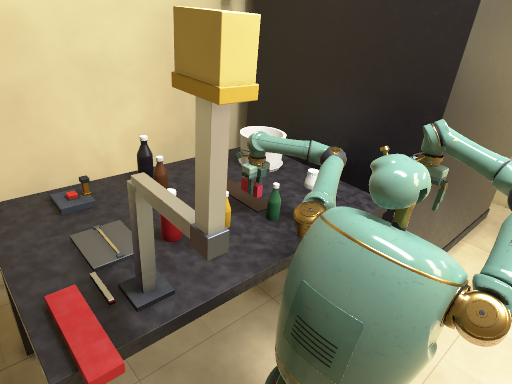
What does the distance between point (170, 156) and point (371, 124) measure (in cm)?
134.6

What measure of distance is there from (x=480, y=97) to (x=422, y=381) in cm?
143.3

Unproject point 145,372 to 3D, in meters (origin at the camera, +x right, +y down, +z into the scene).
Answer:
(-0.505, 0.825, 1.629)

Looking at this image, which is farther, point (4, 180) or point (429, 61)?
point (4, 180)

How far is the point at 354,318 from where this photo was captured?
752mm

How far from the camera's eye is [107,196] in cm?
152.6

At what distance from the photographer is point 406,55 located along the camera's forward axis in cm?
161.1

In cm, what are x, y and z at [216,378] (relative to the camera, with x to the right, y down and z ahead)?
(-18.1, 85.4, 163.2)

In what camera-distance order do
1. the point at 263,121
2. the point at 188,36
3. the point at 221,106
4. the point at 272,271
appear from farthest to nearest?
the point at 263,121
the point at 272,271
the point at 221,106
the point at 188,36

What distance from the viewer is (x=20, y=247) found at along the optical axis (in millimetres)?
1181

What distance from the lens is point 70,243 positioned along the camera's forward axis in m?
1.221

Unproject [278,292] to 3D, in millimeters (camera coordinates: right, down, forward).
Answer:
(137, 610, 2162)

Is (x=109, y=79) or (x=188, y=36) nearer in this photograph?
(x=188, y=36)

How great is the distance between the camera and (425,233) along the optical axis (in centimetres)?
211.4

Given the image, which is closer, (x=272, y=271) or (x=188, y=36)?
(x=188, y=36)

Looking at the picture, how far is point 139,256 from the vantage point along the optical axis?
0.960m

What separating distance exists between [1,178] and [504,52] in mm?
2624

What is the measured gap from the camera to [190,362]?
1693 mm

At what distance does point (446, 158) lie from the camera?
182.6 cm

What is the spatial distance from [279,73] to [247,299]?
1.379 meters

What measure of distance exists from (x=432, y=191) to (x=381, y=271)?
1.336m

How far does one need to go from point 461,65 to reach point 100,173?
196.9 cm

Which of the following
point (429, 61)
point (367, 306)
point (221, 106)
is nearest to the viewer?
point (221, 106)
